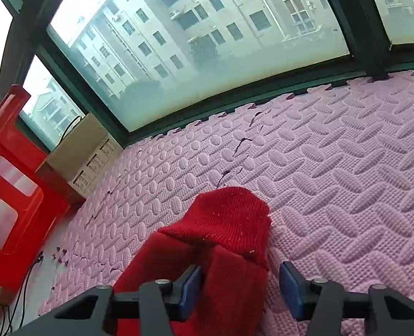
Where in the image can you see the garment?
(225, 230)

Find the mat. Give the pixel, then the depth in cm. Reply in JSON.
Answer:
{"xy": [402, 188], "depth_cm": 14.4}

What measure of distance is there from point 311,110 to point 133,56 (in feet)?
1.217

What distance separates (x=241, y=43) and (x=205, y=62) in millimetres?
79

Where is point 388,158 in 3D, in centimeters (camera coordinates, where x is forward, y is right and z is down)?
(16.8, 13.4, -1.1)

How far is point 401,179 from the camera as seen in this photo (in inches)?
5.80

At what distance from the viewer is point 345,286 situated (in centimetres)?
12.3

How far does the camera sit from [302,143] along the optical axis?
0.242 m

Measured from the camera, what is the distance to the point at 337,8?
0.824 ft

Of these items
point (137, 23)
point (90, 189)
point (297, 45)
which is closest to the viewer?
point (297, 45)

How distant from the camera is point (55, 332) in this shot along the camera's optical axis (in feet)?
0.176

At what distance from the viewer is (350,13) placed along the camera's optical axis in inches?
9.39

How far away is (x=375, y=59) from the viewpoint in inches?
10.09

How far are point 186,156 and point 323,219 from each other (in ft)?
0.764

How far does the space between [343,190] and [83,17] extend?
0.563 metres

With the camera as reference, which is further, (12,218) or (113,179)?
(12,218)

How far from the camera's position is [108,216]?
396 millimetres

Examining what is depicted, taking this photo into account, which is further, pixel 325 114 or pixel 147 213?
pixel 147 213

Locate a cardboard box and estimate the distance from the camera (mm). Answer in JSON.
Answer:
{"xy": [84, 156], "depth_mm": 573}

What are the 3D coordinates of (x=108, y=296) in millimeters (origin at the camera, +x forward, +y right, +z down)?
(78, -34, 41)
